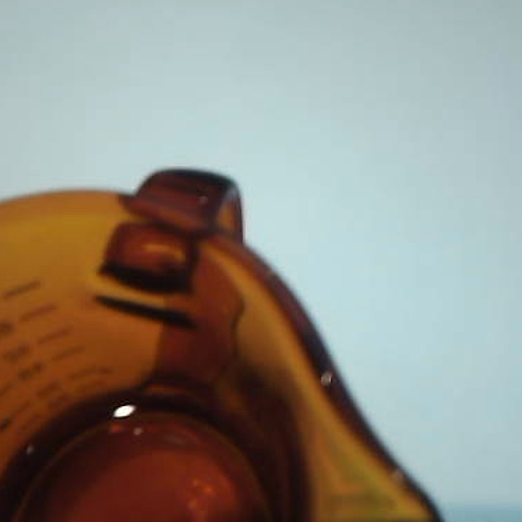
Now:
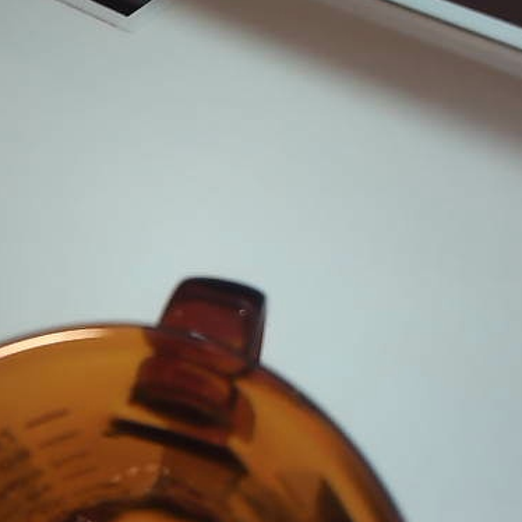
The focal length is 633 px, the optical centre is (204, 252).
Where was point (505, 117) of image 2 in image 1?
out of view
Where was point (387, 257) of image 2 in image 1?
out of view
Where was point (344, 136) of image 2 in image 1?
out of view
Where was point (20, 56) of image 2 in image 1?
out of view
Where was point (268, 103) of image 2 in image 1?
out of view
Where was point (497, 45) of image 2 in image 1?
out of view
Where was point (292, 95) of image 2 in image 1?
out of view
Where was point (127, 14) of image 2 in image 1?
out of view
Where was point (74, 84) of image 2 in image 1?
out of view
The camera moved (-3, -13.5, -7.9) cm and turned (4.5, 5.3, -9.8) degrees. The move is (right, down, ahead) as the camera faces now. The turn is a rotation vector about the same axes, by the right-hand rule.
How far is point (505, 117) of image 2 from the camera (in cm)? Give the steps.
In image 1: out of view, so can't triangulate
Estimated depth ≈ 41.6 cm
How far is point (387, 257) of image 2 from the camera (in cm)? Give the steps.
In image 1: out of view, so can't triangulate
Estimated depth ≈ 33.9 cm
